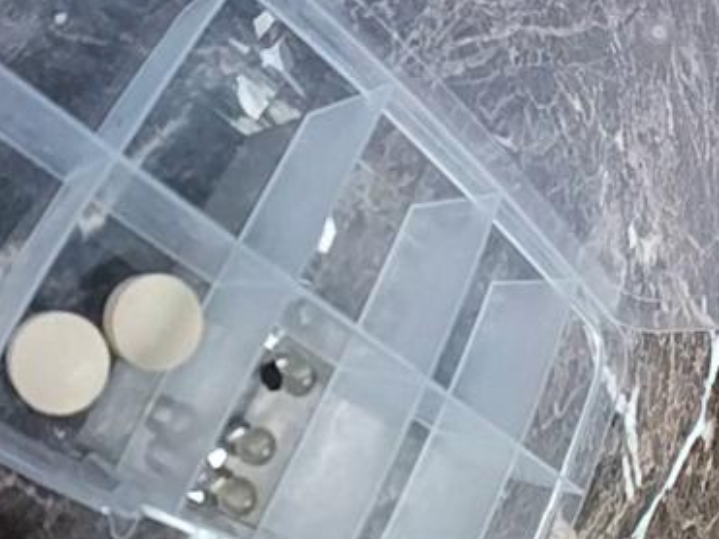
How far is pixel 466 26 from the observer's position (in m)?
0.126

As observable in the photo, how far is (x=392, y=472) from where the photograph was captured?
110 millimetres

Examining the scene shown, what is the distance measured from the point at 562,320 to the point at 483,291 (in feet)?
0.066

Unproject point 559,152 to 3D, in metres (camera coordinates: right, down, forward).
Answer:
(0.045, -0.026, 0.144)

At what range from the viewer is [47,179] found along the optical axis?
7.6cm

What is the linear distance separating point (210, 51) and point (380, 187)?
0.036 meters

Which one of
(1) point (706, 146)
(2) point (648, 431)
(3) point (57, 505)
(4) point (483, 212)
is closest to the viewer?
(3) point (57, 505)

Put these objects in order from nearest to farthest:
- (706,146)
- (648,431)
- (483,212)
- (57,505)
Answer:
(57,505), (483,212), (648,431), (706,146)

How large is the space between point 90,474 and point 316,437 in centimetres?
3.5

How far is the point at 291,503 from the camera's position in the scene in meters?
0.095

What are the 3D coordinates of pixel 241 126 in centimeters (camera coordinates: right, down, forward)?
(-1.7, -2.1, 9.3)

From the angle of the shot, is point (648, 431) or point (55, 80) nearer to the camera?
point (55, 80)

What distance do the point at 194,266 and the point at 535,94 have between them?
0.293ft

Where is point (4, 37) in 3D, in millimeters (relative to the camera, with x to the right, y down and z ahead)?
(-44, -30, 72)

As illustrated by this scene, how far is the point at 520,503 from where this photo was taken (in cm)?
13.5

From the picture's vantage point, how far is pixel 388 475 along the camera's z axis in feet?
0.359

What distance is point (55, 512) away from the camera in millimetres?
75

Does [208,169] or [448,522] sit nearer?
[208,169]

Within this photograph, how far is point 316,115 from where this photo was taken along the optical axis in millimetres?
99

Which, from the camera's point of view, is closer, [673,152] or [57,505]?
[57,505]

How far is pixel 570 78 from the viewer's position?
14.9 centimetres

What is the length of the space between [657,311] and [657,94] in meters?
0.063

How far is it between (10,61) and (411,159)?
0.067 metres
